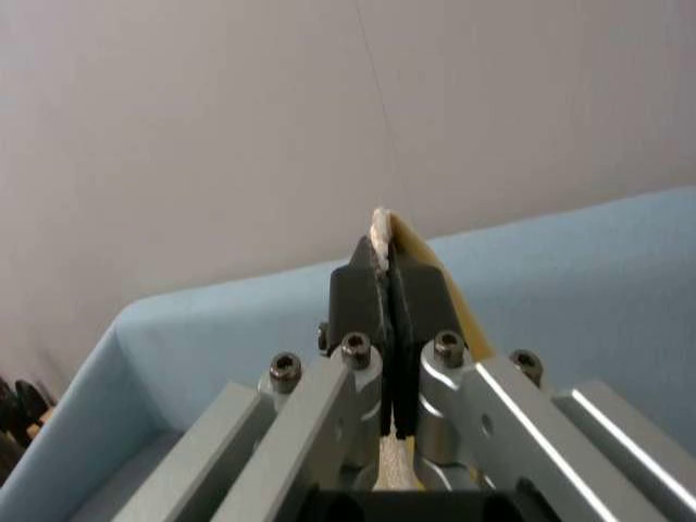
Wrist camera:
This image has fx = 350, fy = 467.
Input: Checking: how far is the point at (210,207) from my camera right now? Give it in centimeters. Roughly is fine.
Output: Approximately 92cm.
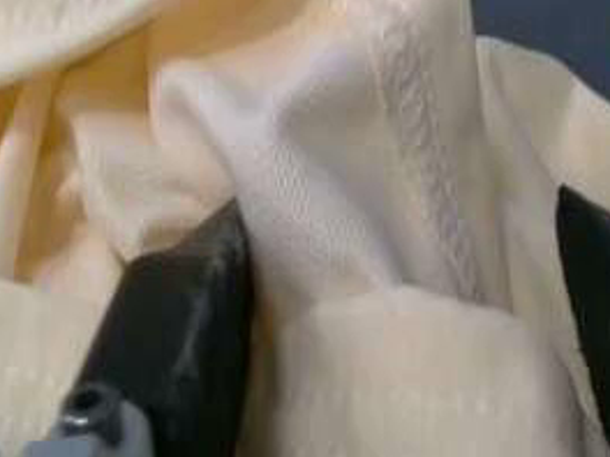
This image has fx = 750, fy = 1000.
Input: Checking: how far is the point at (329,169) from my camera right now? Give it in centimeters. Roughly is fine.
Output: Approximately 14cm.
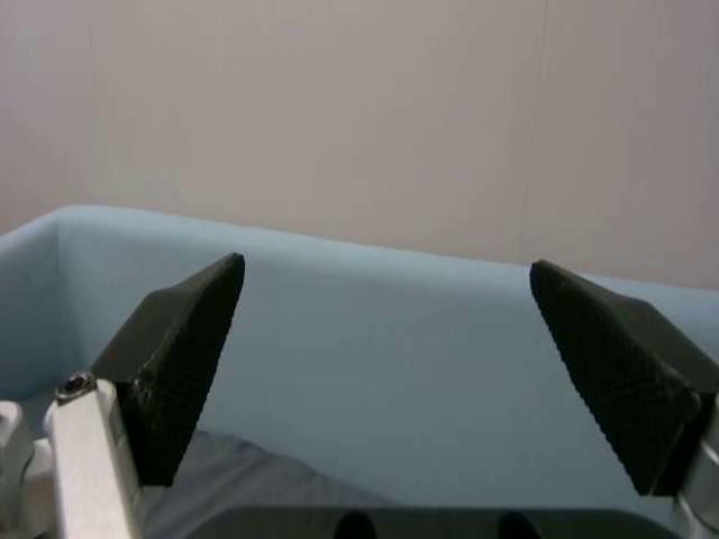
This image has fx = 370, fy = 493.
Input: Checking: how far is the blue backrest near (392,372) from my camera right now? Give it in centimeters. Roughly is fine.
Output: Approximately 73cm.
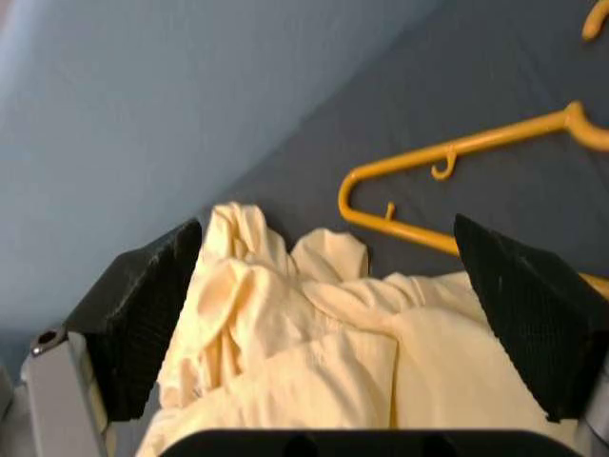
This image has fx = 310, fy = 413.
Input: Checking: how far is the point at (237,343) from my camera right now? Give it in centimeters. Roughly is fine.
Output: Approximately 30cm.
